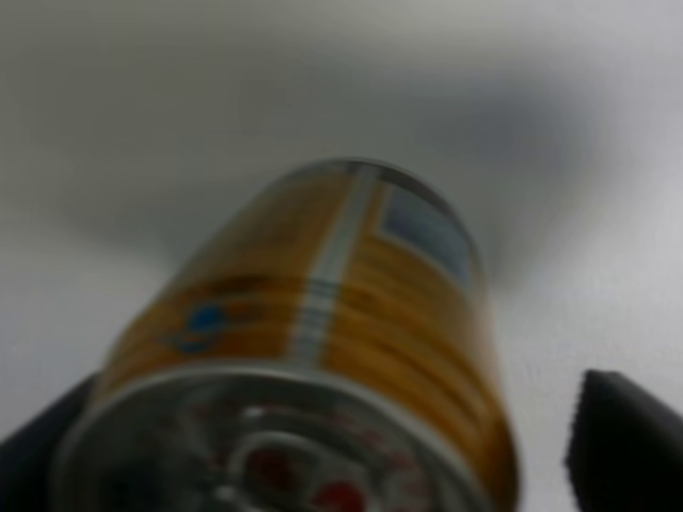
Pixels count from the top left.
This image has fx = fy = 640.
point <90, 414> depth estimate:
9.8 cm
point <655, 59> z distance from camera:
13.4 cm
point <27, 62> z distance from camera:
15.3 cm
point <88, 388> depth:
10.7 cm
